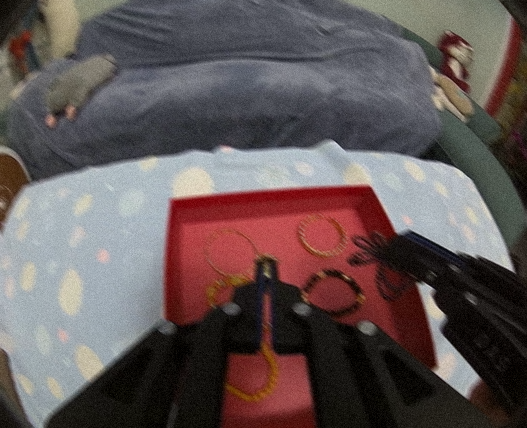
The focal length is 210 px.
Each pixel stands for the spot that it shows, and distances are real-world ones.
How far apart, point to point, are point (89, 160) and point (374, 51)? 150.9 centimeters.
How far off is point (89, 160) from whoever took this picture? 61.7 centimeters.
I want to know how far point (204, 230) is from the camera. 24.1 centimeters.
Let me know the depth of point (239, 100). 63.2 centimeters.
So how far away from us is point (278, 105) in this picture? 66.2 centimeters.
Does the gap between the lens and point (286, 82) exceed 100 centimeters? No.
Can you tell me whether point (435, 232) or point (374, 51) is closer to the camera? Point (435, 232).
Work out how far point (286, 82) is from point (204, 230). 66.2 centimeters.
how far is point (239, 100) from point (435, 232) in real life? 67.0 centimeters.
